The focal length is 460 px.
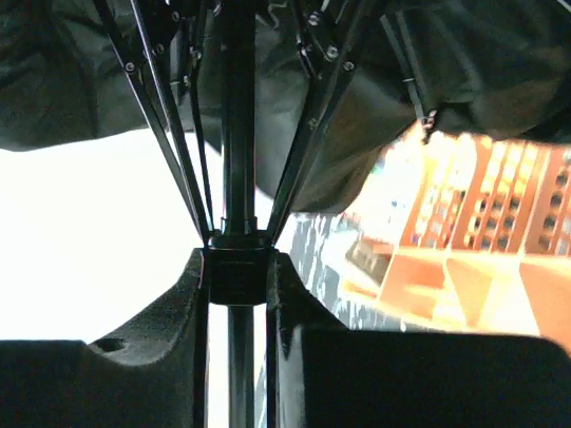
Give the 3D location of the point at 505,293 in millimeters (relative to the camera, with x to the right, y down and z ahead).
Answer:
(208, 76, 442)

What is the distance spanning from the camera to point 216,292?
12.6 centimetres

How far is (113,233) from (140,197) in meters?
0.10

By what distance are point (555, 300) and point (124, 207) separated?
75.2 cm

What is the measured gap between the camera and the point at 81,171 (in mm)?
874

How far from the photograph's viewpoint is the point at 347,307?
706 mm

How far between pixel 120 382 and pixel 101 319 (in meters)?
0.84

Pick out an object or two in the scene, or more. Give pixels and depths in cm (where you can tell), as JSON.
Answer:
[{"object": "runner", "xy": [238, 272], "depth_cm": 12.7}, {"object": "ribs", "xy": [169, 130]}]

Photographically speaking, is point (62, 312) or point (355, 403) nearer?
point (355, 403)

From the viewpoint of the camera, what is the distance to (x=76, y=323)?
783mm

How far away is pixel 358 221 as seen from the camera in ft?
1.92

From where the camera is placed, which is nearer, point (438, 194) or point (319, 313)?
point (319, 313)

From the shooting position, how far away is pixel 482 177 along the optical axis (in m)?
0.51

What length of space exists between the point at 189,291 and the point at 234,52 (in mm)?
62

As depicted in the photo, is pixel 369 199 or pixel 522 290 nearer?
pixel 522 290

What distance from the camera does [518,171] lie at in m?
0.48

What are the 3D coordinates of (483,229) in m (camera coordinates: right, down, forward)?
(0.208, 0.016, 0.487)

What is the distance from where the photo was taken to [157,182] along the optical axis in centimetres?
94.7
